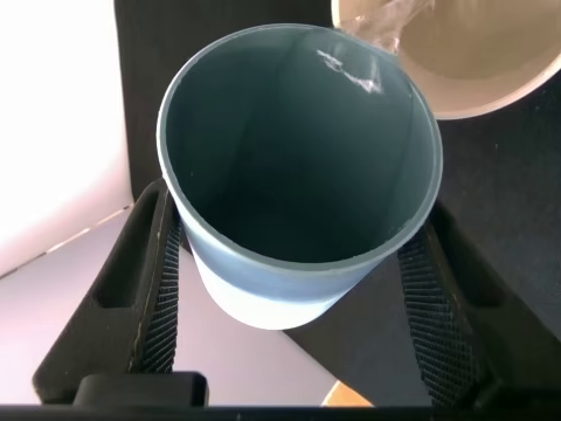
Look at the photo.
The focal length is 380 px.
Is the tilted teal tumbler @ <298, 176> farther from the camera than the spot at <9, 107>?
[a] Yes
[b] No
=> b
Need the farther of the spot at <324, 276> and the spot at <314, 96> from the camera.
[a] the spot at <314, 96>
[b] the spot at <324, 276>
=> a
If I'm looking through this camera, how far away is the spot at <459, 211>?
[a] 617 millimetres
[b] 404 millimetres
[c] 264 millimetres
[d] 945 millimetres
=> c
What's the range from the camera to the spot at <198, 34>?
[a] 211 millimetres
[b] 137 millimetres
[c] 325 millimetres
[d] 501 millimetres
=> c
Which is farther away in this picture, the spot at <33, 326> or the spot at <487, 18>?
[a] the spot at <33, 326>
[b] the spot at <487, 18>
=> a
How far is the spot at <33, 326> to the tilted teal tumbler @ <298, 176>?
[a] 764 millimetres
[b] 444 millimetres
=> b
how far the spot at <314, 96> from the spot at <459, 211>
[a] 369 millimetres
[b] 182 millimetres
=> b
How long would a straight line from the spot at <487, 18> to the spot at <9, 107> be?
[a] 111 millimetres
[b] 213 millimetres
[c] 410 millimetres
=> c
